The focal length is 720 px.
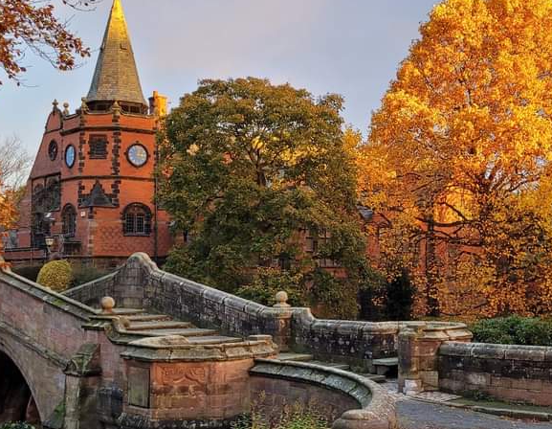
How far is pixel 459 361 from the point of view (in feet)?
39.1

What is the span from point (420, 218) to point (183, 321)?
952 centimetres

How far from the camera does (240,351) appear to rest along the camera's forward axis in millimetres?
11504

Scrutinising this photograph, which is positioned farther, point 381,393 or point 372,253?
point 372,253

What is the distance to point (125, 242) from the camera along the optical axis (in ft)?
136

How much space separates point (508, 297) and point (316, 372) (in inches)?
511

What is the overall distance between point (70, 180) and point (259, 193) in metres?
22.6

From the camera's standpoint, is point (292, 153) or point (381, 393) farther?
point (292, 153)

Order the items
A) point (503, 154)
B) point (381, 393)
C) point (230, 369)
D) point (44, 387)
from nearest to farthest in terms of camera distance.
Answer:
point (381, 393), point (230, 369), point (44, 387), point (503, 154)

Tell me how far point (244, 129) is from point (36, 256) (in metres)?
26.5

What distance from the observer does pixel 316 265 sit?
23.5 metres

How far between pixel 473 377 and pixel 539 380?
1.15 meters

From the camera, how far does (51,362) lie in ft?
54.4

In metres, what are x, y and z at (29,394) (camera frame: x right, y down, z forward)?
(-7.81, 5.68, 23.81)

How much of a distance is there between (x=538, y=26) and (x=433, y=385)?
45.1 feet

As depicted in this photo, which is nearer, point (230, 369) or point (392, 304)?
point (230, 369)

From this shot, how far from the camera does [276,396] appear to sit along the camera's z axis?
1054 centimetres

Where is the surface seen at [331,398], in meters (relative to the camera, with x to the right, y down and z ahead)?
(0.69, 2.26, 8.96)

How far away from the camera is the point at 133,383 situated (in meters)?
12.0

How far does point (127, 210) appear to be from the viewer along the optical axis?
136 ft

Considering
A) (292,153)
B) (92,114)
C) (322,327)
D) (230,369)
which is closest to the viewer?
(230,369)

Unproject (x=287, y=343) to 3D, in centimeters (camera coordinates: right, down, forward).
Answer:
(25, 257, 1463)

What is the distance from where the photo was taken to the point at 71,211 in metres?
42.7
